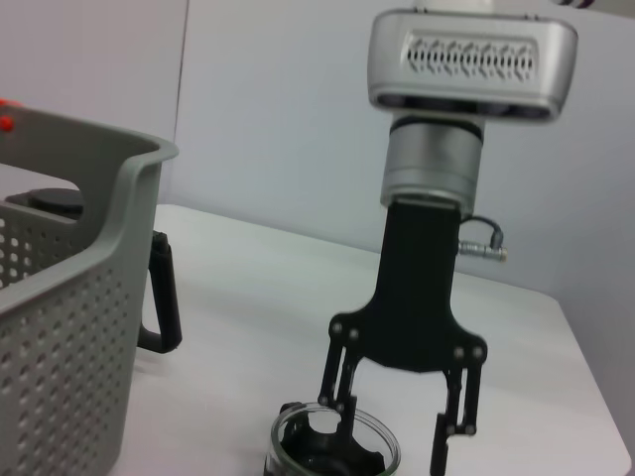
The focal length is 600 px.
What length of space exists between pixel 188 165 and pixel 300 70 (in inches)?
8.78

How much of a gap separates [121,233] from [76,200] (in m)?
0.189

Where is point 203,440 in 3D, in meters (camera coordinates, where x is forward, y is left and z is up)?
(0.403, 0.071, -0.132)

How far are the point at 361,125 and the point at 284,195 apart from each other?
0.506 ft

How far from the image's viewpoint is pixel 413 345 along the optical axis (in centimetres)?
31.3

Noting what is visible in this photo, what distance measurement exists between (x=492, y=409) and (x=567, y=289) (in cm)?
39.0

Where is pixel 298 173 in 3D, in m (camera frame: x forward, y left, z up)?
(0.878, 0.020, 0.101)

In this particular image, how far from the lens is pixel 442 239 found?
0.309 metres

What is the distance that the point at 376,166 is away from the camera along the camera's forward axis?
84.9cm

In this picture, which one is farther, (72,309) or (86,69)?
(86,69)

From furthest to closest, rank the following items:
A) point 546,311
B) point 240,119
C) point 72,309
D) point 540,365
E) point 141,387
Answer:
point 240,119
point 546,311
point 540,365
point 141,387
point 72,309

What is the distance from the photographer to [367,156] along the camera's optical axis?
0.848 metres

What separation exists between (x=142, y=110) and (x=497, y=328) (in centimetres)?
52.2

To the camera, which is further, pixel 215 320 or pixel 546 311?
pixel 546 311

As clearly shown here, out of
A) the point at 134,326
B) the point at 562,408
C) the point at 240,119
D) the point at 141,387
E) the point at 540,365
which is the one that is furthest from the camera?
the point at 240,119

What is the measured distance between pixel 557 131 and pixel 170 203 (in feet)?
1.851

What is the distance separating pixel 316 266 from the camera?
769 millimetres

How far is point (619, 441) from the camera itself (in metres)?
0.495

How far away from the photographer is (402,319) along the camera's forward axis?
1.029 ft

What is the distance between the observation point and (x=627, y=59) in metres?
0.739

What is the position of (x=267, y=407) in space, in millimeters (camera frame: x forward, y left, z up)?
(452, 33, -123)

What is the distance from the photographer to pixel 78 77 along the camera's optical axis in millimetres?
653

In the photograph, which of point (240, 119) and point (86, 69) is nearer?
point (86, 69)
